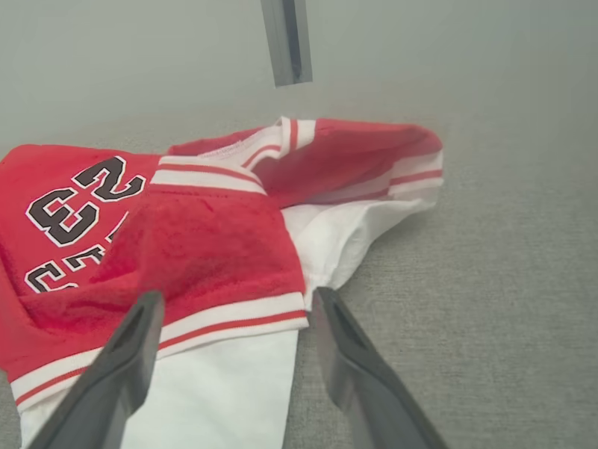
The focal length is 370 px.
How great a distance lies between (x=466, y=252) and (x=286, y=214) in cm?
9.2

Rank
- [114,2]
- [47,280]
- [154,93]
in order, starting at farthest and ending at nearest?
[154,93] → [114,2] → [47,280]

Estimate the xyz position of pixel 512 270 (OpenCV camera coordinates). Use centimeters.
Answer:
(9.9, 2.2, 18.9)

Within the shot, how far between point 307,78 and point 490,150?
520mm

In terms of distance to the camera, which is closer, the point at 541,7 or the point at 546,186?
the point at 546,186

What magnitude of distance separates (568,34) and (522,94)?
458mm

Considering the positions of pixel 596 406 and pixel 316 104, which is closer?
pixel 596 406

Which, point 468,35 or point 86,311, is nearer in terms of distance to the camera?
point 86,311

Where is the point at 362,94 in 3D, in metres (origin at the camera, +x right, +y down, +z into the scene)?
(0.055, -0.117, 0.367)

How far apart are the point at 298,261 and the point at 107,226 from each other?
0.502ft

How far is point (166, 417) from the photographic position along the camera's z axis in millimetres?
146

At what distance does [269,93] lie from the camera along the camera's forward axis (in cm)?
41.0

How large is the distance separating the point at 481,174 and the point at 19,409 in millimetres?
287

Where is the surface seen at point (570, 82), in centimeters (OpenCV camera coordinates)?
(20.9, -10.9, 33.3)

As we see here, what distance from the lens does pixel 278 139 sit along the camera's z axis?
0.607ft

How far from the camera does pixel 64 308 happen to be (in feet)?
0.59

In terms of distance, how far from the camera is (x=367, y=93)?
14.47 inches

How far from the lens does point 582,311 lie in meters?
0.17

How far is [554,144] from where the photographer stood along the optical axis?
10.34 inches

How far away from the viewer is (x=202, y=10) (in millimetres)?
648

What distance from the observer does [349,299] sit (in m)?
0.18

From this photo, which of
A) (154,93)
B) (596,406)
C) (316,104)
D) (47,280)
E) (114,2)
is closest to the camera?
(596,406)

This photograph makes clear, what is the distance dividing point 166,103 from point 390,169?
66.1 centimetres
